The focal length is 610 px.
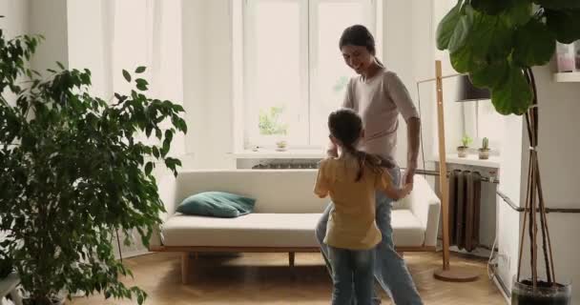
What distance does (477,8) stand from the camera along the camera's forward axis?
6.18 feet

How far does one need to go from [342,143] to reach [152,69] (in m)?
2.78

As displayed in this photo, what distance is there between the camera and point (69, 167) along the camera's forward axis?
6.75 ft

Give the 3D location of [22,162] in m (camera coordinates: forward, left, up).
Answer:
(2.15, 0.95, -0.04)

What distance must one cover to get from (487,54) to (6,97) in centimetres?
251

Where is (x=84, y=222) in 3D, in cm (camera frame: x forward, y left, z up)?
(217, 73, -25)

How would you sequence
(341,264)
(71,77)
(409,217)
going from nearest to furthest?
(71,77) < (341,264) < (409,217)

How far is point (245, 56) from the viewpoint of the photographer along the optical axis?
5.55 m

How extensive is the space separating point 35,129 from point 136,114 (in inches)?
14.9

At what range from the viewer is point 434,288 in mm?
3797

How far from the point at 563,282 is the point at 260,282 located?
1.86 metres

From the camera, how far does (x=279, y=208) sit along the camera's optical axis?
14.5 ft

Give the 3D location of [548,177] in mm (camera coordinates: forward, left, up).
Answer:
(3236, -1376, -135)

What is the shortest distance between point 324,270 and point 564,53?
2.09 meters

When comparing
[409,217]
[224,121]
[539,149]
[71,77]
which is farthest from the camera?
[224,121]

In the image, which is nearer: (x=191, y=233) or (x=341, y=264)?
(x=341, y=264)

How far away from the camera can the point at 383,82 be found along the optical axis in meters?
2.65

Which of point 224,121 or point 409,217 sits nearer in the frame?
point 409,217

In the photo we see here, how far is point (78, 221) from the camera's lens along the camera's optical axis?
2.14 m

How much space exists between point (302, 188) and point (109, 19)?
190 cm

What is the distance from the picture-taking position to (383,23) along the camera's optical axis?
4988 millimetres

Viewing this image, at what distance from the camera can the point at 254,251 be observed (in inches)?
149

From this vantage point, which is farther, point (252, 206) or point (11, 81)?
point (252, 206)
